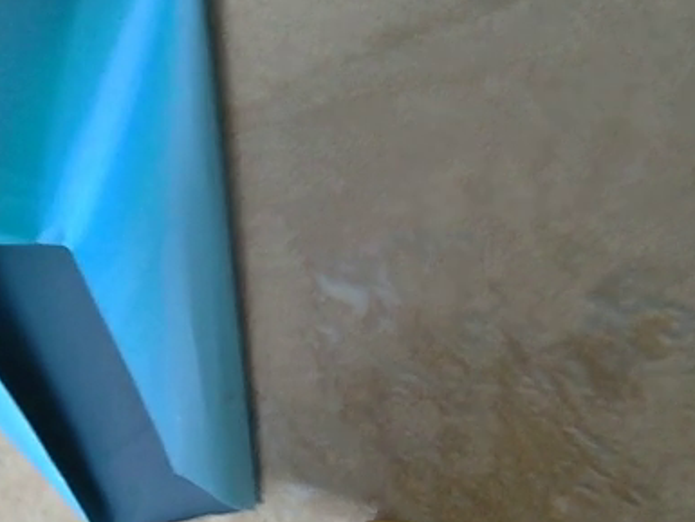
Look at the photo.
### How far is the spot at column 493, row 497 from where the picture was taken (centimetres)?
7.6

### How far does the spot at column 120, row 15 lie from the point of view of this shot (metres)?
0.076

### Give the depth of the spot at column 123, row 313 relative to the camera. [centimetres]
10.2

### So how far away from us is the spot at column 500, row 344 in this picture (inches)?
2.7

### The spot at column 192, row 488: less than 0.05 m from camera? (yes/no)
No

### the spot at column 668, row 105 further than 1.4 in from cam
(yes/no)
Yes

